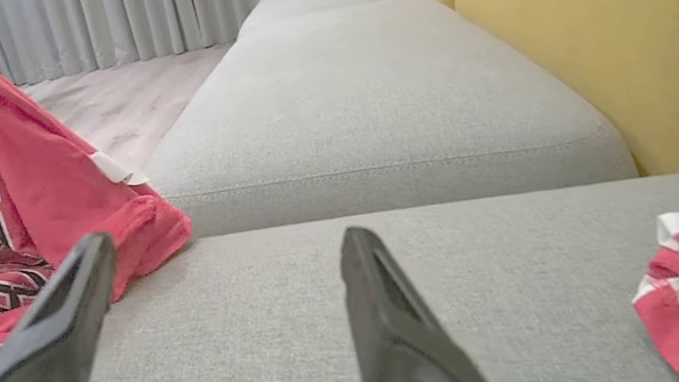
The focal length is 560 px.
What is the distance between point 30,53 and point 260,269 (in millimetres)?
3825

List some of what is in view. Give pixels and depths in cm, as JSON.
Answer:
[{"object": "garment", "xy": [24, 192], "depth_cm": 32.3}]

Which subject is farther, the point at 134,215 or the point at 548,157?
the point at 548,157

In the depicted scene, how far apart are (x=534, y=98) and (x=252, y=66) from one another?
499mm

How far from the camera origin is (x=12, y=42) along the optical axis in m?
3.440

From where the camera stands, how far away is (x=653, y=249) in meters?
0.343

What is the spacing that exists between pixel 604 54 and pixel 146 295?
1.979ft

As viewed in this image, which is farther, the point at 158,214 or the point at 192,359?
the point at 158,214

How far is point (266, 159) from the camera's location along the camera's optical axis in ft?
2.081

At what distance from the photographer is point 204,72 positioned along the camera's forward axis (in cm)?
279.9

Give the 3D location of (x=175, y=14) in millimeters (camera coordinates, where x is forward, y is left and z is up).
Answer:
(3458, 1025, 1119)

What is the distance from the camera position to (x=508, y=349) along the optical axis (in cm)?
27.2

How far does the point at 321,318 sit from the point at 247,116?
1.567 ft

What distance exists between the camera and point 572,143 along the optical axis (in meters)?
0.630

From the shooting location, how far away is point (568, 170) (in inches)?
24.55

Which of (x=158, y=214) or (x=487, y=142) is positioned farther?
(x=487, y=142)

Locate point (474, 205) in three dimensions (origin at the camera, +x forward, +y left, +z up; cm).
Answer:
(42.4, -9.2, -1.0)

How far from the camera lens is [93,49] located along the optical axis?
3515 millimetres
